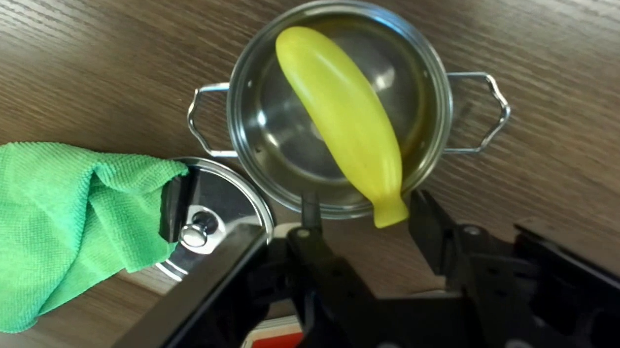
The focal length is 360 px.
<question>Depth reading at the spot at pixel (524,116)? A rough figure will do.</question>
<answer>~19 centimeters</answer>
<question>Depth reading at the spot at pixel (410,196)? A rough figure will do.</question>
<answer>~19 centimeters</answer>
<question>Depth reading at the spot at pixel (189,267)? A rough figure will do.</question>
<answer>~25 centimeters</answer>
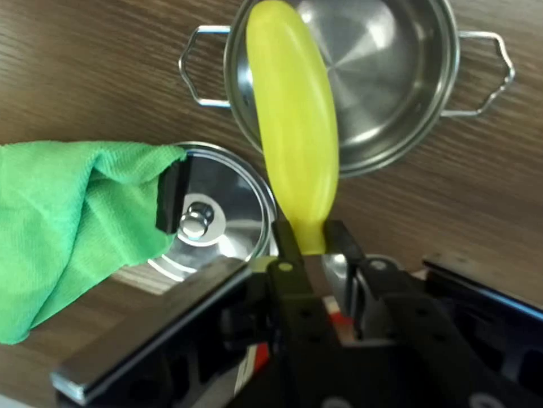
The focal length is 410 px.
<question>Depth reading at the spot at pixel (293,342)? A rough figure will do.</question>
<answer>~9 centimeters</answer>
<question>Depth reading at the spot at pixel (529,305)? A rough figure will do.</question>
<answer>~11 centimeters</answer>
<question>Depth reading at the spot at pixel (115,17)? A rough figure will do.</question>
<answer>~23 centimeters</answer>
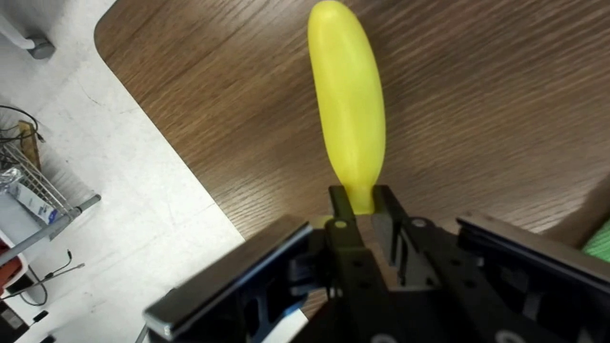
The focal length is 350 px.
<question>Depth reading at the spot at pixel (262,40)? A rough figure will do.</question>
<answer>~22 centimeters</answer>
<question>Depth reading at the spot at pixel (104,296)? A rough figure will do.</question>
<answer>~167 centimeters</answer>
<question>Depth reading at the spot at pixel (129,323)? A rough figure will do.</question>
<answer>~172 centimeters</answer>
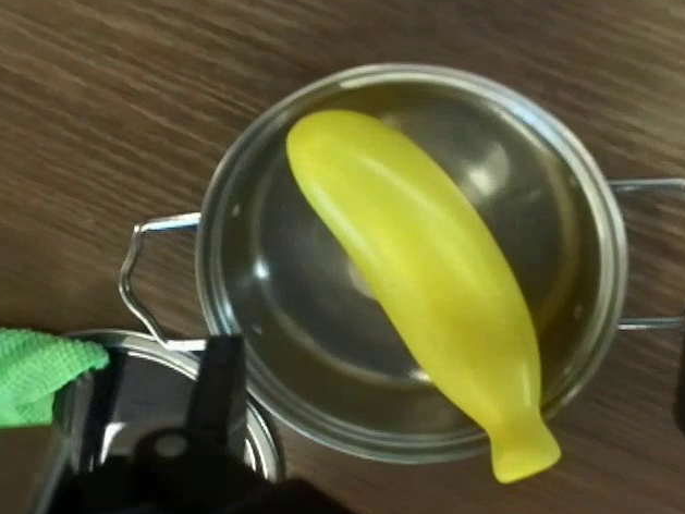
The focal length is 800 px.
<question>Depth reading at the spot at pixel (487,378)? A rough figure will do.</question>
<answer>~19 centimeters</answer>
<question>Depth reading at the spot at pixel (234,423)? A rough figure will do.</question>
<answer>~13 centimeters</answer>
<question>Depth reading at the spot at pixel (154,269)? A rough figure will do.</question>
<answer>~24 centimeters</answer>
